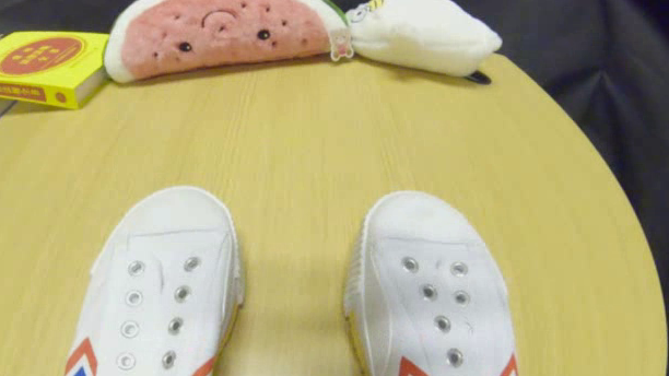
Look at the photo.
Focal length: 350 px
Question: Estimate the true distance between the yellow box located at (36,67) and pixel (152,25). Report lengths in cm. Leave out the unit.
Answer: 18.9

Question: Where in the image do you see a watermelon-slice plush toy, and how far from the camera (in cm)?
Answer: (222,25), 35.1 centimeters

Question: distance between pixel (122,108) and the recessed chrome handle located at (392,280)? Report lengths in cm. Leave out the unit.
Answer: Recessed chrome handle not visible.

